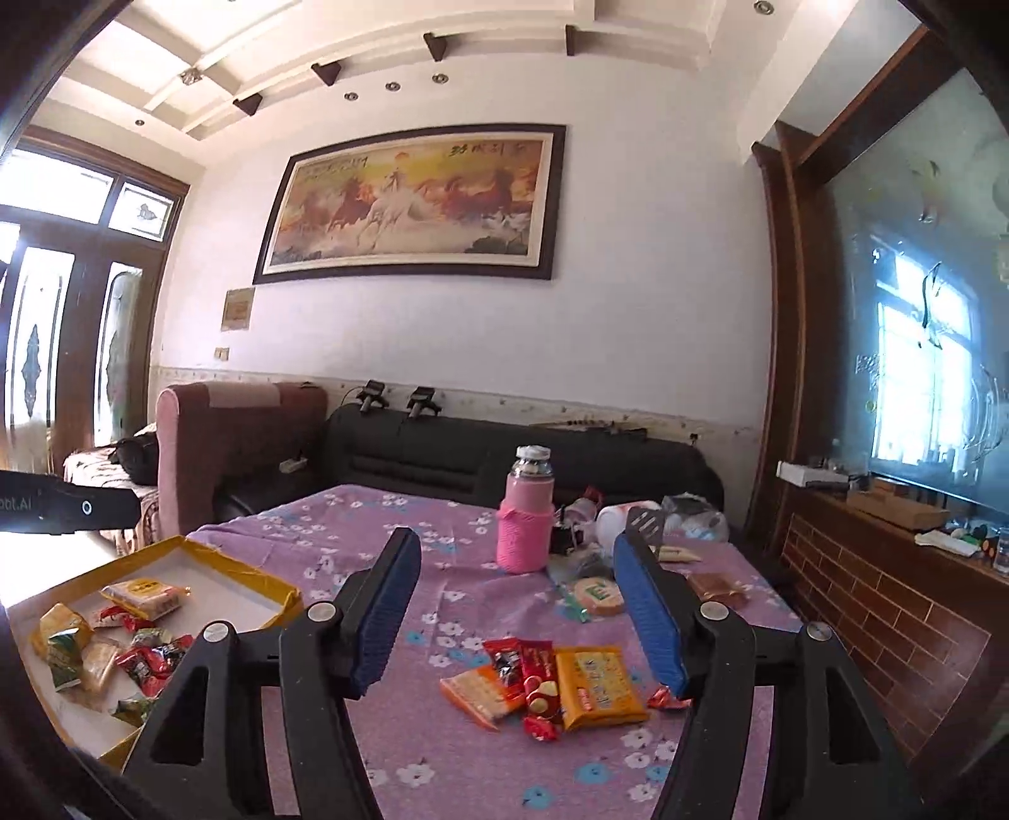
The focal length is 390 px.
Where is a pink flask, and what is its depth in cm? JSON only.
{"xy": [526, 523], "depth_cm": 53.9}
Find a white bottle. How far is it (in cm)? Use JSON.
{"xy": [615, 520], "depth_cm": 64.7}
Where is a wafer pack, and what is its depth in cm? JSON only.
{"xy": [480, 691], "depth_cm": 27.9}
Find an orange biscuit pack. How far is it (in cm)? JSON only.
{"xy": [596, 684], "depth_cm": 28.7}
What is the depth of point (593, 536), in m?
0.687
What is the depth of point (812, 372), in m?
1.175
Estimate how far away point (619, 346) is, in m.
1.786
